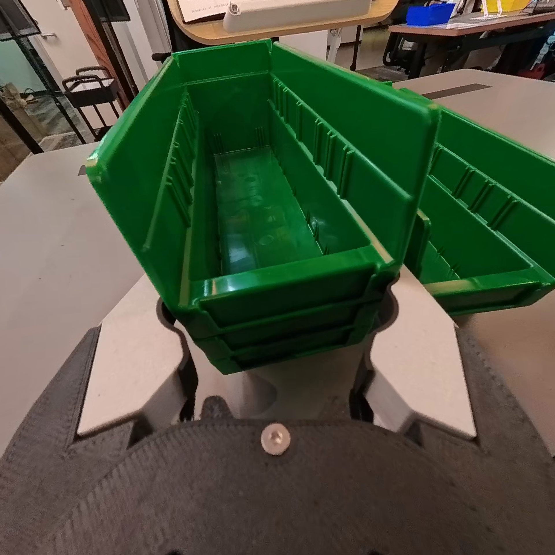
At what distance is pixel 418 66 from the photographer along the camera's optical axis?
206.8 cm

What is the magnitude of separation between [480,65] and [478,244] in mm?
3416

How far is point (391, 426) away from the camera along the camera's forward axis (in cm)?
6.3

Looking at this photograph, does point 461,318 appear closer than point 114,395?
No

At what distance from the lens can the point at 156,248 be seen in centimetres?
8.6

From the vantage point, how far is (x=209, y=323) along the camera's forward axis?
98mm

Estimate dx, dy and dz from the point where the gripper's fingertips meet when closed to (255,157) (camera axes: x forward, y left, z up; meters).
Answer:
(0.139, 0.027, 0.134)

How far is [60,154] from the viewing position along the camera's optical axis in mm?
533

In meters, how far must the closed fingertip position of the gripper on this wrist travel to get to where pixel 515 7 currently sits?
3.43

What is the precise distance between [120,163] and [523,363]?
27.2cm

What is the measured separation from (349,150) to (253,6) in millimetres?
347

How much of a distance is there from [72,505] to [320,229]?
0.17 m

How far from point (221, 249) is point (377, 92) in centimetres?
14.8

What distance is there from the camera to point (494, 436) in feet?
0.17

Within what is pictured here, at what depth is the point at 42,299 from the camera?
0.833ft

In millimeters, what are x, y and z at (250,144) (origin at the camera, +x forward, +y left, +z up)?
(304, 36, 174)

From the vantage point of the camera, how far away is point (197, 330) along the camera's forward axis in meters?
0.10

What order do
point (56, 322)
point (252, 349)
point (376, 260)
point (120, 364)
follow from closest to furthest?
point (120, 364), point (376, 260), point (252, 349), point (56, 322)

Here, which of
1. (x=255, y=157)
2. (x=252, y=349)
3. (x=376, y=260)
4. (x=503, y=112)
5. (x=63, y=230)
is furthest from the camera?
(x=503, y=112)

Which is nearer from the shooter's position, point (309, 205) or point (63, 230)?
point (309, 205)

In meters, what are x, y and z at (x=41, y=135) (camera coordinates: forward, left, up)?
(3.063, 3.101, 1.865)

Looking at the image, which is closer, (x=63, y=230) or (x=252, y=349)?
(x=252, y=349)

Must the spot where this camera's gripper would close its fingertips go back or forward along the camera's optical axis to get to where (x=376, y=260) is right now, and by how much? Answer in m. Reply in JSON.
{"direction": "back", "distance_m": 0.054}

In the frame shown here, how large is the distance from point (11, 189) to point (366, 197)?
0.65 meters

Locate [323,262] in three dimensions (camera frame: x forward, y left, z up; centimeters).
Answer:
(9.7, -1.9, 0.6)

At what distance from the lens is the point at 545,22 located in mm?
1871

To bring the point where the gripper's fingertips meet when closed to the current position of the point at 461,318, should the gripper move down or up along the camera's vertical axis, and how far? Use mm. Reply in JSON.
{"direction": "down", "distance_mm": 51}
